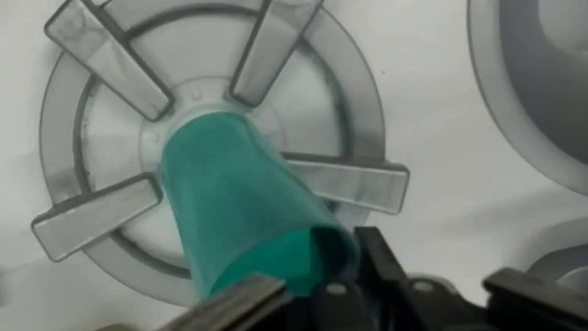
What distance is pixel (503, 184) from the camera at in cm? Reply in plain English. The camera is separated from pixel (503, 184) by 23.7 centimeters.
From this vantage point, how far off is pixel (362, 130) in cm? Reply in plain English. The distance between the lens and pixel (362, 130) is 21.9 centimeters.
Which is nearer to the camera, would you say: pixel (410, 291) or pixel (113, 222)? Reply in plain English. In the depth comparison of pixel (410, 291) and pixel (113, 222), the closer one is pixel (410, 291).
